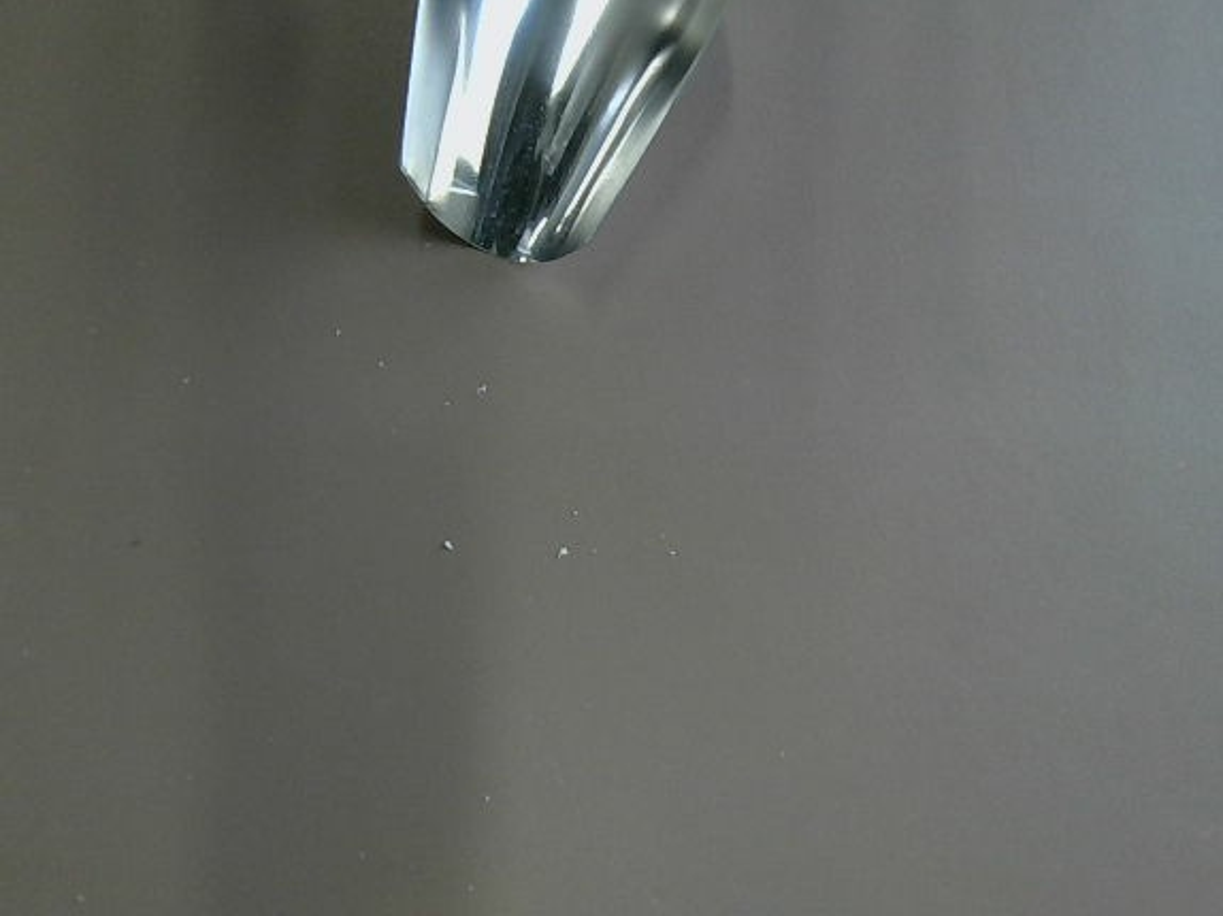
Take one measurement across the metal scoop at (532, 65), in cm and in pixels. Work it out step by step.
Actual size ≈ 8.7 cm
Edges: (414, 52), (681, 83)
Size in the image = sqrt((681 - 414)^2 + (83 - 52)^2) = 269 px
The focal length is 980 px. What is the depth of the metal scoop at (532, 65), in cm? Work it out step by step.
Depth = focal length * actual size / size in the image = 980 * 8.7 / 269 = 31.7 cm
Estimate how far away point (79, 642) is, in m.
0.336
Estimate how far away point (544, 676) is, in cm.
34.2
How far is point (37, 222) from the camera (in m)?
0.342
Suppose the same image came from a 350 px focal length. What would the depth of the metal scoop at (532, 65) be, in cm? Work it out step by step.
Depth = focal length * actual size / size in the image = 350 * 8.7 / 269 = 11.3 cm
